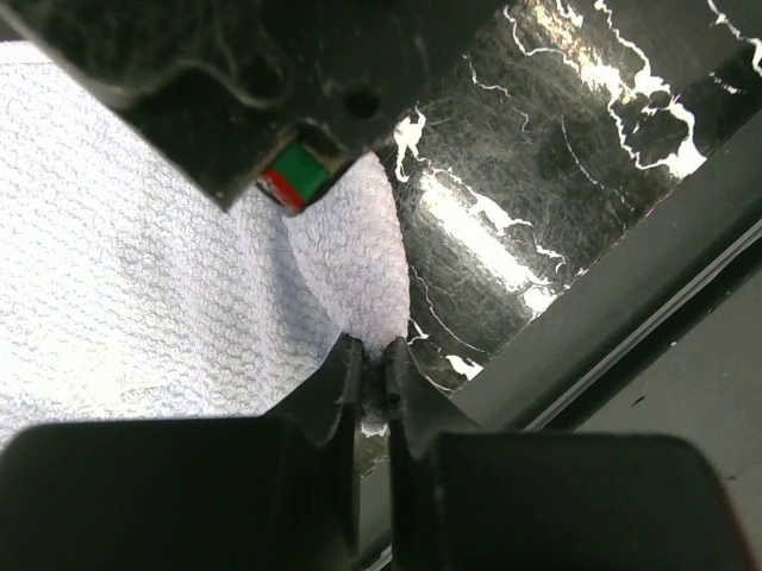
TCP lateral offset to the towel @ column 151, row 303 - left: 7.6 cm
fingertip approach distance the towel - 1.5 cm
